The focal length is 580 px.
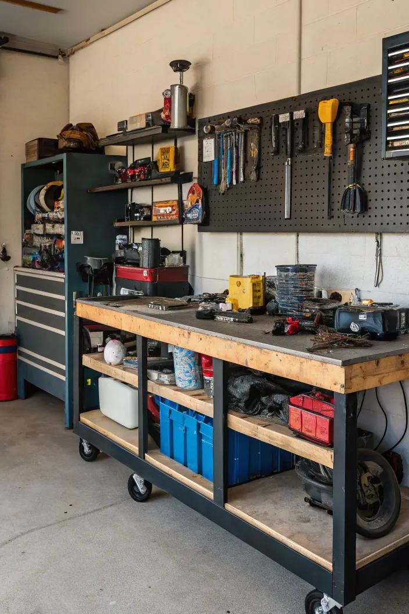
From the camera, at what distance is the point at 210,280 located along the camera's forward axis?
11.7ft

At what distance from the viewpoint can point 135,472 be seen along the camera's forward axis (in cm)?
294

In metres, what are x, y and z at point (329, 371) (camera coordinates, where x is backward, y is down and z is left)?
(-1.81, 0.19, -0.38)

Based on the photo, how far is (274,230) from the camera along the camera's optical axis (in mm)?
3003

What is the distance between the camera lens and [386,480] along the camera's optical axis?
2.21 metres

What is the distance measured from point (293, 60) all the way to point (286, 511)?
213 centimetres

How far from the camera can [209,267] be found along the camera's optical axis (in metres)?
3.57

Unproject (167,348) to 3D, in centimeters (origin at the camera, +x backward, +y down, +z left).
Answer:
(-342, 24, 21)

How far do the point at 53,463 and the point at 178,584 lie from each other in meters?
1.42

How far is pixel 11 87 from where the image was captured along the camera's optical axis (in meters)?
4.82

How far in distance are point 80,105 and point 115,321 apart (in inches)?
108

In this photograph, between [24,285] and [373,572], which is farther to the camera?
[24,285]

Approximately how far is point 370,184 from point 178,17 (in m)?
2.00

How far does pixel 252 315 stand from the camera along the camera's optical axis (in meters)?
2.64

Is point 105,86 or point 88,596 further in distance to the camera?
point 105,86

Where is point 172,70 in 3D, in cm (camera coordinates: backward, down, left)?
(-377, -157, 21)

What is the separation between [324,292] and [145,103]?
2.14m

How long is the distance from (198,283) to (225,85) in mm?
1210

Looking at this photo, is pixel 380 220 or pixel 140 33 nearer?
pixel 380 220

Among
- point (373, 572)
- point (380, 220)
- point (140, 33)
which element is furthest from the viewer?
point (140, 33)

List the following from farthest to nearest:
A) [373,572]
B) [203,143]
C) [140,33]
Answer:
[140,33], [203,143], [373,572]

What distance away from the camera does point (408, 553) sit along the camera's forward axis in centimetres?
209

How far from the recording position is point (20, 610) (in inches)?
84.0
